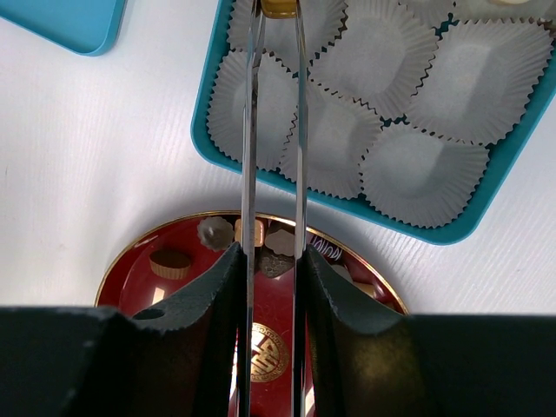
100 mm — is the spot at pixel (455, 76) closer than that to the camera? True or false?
False.
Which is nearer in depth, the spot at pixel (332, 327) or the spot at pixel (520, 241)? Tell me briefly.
The spot at pixel (332, 327) is the nearer one.
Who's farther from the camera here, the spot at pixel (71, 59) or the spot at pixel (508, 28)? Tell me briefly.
That's the spot at pixel (71, 59).
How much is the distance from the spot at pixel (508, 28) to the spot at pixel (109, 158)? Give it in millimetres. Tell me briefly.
About 295 mm.
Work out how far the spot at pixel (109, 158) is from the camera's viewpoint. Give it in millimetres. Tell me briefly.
Around 286 mm.
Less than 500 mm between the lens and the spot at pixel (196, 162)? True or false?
True.
